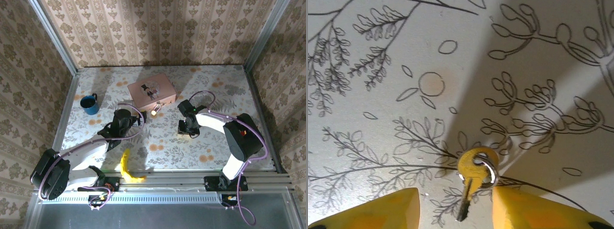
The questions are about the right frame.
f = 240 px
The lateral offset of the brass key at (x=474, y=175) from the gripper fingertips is 0.7 centimetres right.
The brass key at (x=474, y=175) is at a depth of 8.8 centimetres.
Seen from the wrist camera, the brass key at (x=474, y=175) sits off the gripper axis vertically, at 1.2 centimetres up.
